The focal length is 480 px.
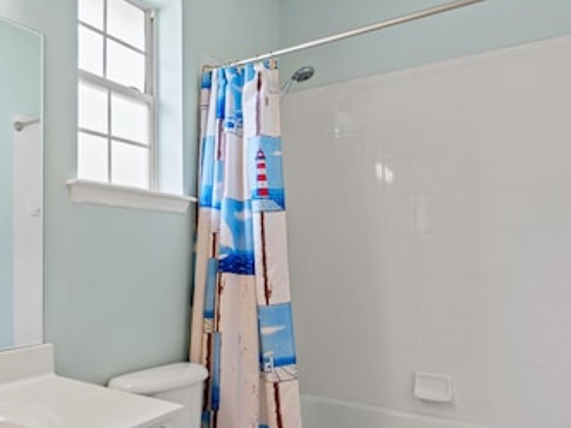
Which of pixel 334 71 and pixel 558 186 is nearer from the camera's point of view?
pixel 558 186

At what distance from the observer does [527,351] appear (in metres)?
2.28

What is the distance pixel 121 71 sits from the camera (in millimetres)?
1950

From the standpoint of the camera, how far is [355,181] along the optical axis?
2.64 m

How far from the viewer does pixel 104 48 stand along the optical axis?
1870 millimetres

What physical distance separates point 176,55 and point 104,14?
0.33 metres

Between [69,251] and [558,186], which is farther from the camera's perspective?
[558,186]

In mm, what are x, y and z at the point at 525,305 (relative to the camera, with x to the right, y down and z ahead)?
(989, 400, 2296)

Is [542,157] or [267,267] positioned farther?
[542,157]

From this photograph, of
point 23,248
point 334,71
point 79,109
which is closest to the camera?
point 23,248

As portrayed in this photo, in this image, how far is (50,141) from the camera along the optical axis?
1414 mm

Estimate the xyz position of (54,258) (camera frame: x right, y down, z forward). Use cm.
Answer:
(-73, 14, 140)

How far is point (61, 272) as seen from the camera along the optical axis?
1.42 metres

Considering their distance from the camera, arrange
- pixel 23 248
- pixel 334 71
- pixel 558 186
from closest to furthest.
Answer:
pixel 23 248 < pixel 558 186 < pixel 334 71

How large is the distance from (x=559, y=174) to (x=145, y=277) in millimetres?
1762

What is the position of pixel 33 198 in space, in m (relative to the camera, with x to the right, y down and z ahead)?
(-0.76, -0.05, 1.34)

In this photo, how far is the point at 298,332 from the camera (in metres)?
2.71

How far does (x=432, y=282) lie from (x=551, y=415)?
27.2 inches

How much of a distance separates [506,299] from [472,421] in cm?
57

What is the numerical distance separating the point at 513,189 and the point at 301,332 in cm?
121

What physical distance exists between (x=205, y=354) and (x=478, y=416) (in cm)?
128

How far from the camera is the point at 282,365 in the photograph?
1918 millimetres

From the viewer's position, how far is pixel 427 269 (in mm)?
2463
